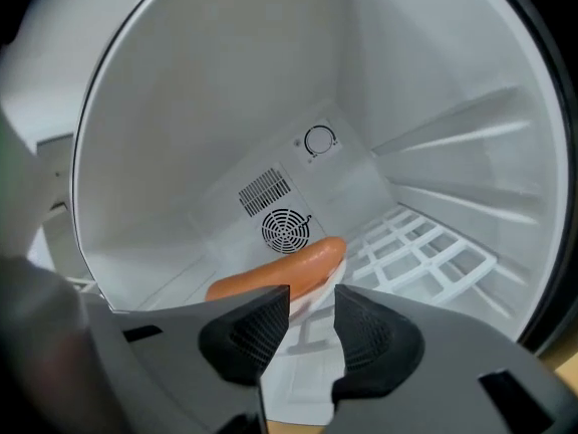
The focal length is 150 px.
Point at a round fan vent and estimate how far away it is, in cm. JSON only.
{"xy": [286, 229], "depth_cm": 24.5}
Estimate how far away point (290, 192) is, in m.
0.24
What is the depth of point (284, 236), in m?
0.25
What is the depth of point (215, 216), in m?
0.26
